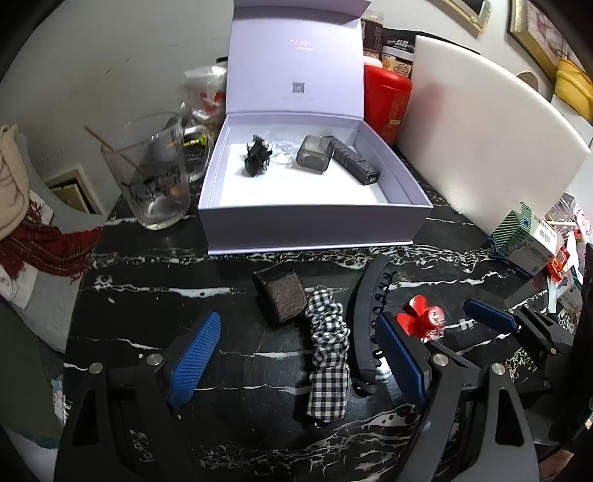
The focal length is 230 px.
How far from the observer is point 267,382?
0.489 ft

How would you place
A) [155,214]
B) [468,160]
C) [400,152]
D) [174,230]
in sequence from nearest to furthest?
1. [155,214]
2. [174,230]
3. [468,160]
4. [400,152]

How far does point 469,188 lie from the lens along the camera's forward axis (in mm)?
268

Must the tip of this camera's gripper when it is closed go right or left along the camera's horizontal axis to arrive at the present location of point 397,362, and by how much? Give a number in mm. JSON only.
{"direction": "right", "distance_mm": 44}

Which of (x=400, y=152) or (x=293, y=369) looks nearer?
(x=293, y=369)

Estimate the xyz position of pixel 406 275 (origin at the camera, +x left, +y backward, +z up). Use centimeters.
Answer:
(-11.7, -21.8, -2.6)

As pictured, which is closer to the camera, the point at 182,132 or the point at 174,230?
the point at 182,132

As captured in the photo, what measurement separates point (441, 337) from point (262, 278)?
0.587 ft

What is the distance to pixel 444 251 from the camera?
0.244 m

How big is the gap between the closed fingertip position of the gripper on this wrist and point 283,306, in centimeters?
2.4

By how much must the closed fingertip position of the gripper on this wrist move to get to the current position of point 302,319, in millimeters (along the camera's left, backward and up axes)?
(-6, -52, -22)

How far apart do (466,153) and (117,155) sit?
0.427 m

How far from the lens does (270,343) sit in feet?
0.551

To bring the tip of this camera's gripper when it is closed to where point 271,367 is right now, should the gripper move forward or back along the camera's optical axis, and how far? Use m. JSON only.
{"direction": "forward", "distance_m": 0.026}

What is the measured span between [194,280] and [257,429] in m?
0.138

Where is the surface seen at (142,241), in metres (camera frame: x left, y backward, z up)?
(0.171, -0.214, 0.011)

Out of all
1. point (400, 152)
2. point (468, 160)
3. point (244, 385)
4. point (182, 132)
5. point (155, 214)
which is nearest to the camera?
point (244, 385)

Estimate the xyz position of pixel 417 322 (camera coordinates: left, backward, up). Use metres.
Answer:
(-0.107, -0.173, -0.063)

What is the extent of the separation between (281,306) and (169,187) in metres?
0.156

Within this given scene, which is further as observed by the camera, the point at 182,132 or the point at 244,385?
the point at 182,132

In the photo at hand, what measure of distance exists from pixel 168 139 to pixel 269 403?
22.9 cm

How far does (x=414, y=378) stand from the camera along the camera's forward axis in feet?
0.213

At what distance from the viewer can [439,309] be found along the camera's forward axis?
16.4 centimetres

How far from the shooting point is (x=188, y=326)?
0.550 ft

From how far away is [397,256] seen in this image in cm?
23.2

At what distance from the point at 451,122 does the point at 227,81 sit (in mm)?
352

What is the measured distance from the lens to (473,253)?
9.81 inches
